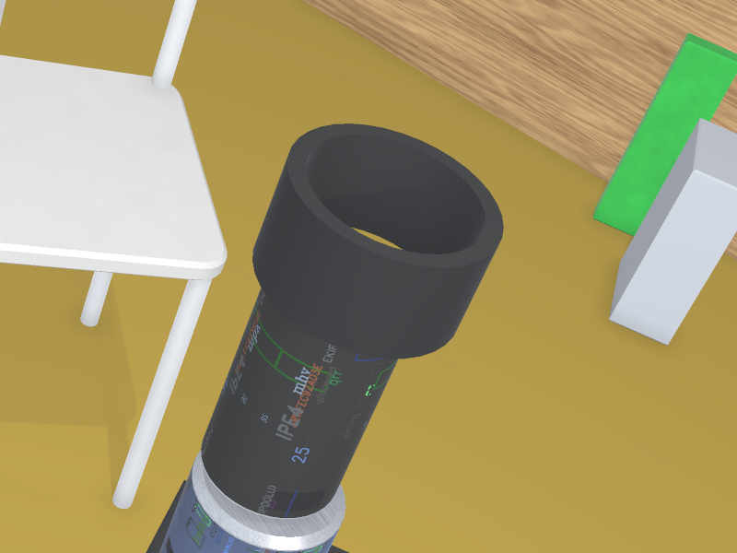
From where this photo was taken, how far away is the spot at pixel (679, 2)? Approximately 3.13 m.
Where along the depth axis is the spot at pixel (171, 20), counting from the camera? Roughly 2.13 m from the viewpoint.
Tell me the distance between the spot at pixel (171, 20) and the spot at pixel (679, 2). Estimated: 1.36 m.
